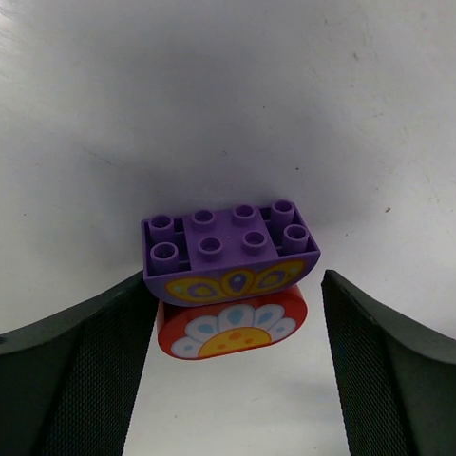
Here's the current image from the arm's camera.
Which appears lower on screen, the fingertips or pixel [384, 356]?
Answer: pixel [384, 356]
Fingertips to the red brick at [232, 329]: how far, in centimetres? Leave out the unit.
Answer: 2.2
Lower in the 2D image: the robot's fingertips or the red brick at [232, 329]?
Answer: the red brick at [232, 329]
